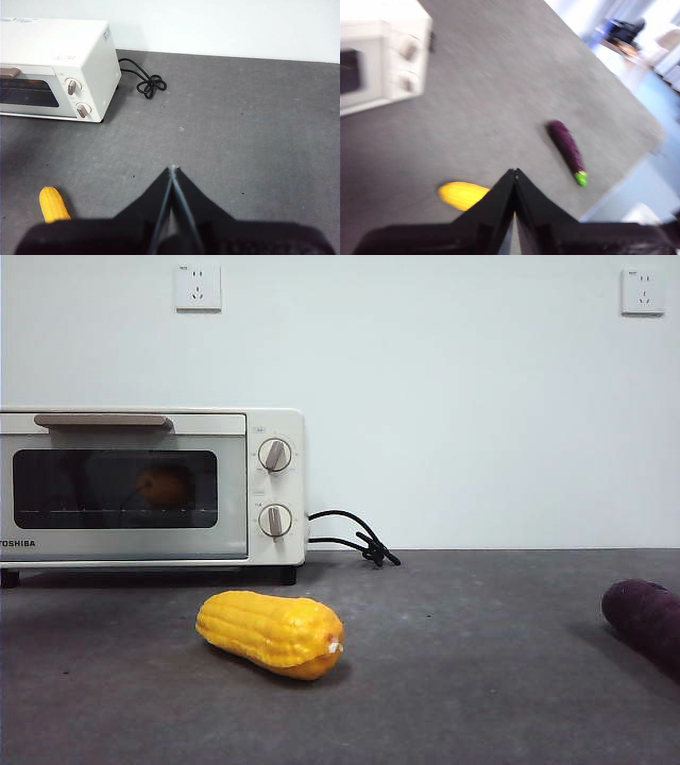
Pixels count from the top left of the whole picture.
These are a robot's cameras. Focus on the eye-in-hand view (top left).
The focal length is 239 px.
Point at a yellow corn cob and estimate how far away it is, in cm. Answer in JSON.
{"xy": [53, 204], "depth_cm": 47.8}
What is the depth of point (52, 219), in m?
0.456
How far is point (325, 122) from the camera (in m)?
0.654
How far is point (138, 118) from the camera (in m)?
0.676
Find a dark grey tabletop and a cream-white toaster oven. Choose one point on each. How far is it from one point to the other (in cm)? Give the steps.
Dark grey tabletop: pixel (239, 138), depth ≈ 62.5 cm
Cream-white toaster oven: pixel (58, 69), depth ≈ 50.9 cm
Difference in the image plane ≈ 44.1 cm
Depth difference = 62.5 − 50.9 = 11.6 cm
Distance = √(difference in the image plane² + depth difference²) = √(44.1² + 11.6²) = 45.6 cm
